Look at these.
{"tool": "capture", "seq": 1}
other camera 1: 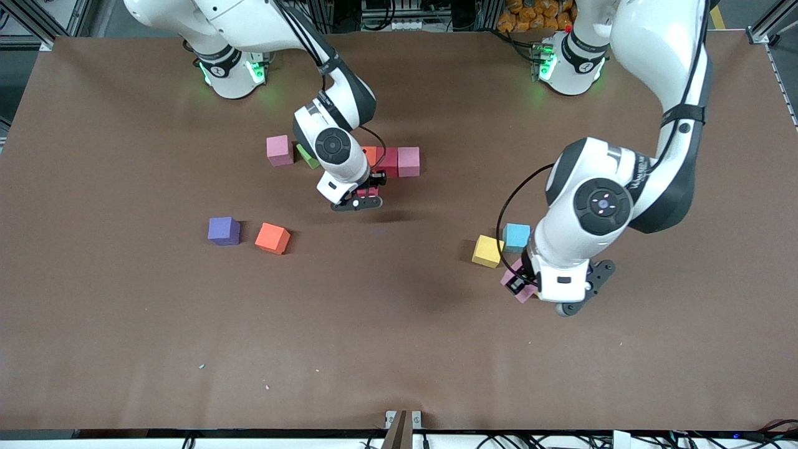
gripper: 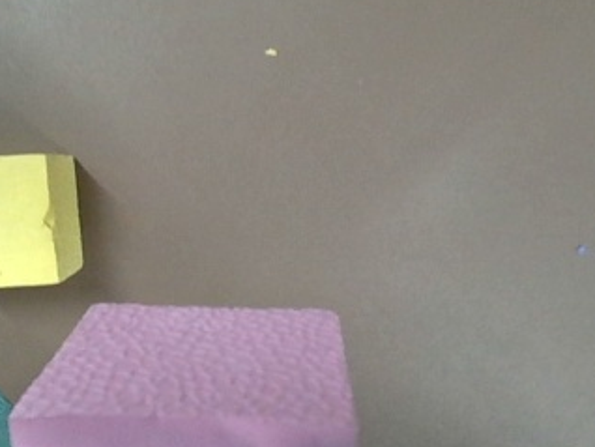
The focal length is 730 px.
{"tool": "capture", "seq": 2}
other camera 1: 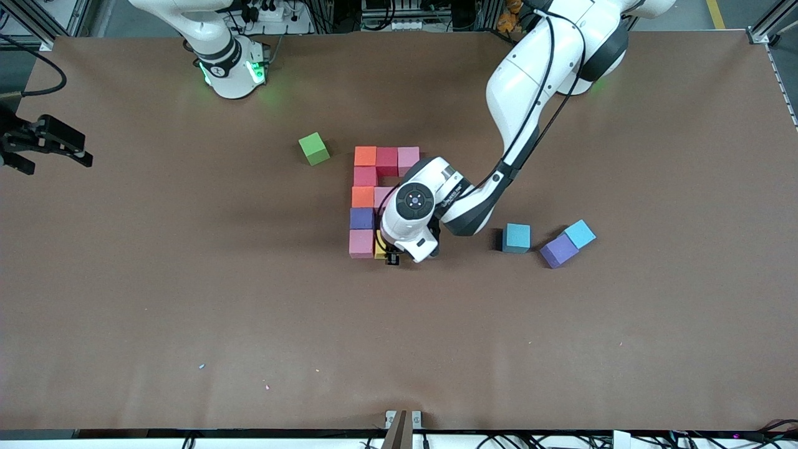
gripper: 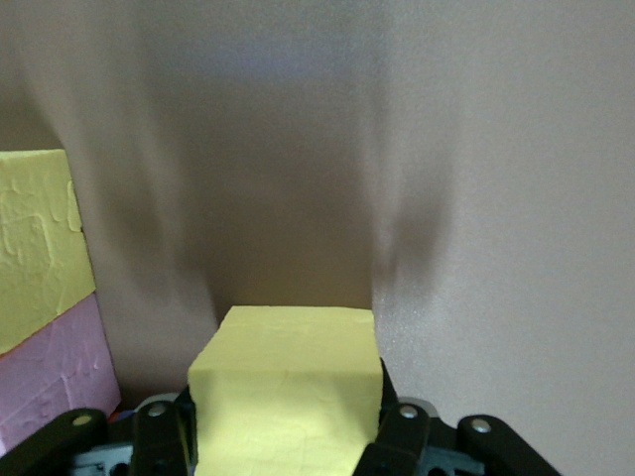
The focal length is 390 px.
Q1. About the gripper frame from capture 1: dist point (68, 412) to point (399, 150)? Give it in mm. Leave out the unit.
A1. 296

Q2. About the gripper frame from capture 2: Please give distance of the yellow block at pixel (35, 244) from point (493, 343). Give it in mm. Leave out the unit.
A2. 190

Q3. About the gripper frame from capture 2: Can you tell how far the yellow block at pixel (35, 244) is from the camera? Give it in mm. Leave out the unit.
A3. 140

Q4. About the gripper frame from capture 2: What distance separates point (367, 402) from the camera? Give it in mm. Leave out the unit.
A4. 119

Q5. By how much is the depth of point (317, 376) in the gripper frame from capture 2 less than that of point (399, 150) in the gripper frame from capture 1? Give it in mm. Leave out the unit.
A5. 272

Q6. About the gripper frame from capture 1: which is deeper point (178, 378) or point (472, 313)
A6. point (472, 313)

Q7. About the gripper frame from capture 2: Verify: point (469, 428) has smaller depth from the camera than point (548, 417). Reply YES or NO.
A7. YES

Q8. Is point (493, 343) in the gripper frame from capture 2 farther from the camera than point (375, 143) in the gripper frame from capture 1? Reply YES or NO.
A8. NO

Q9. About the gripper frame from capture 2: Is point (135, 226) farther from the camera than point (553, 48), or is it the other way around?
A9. point (135, 226)

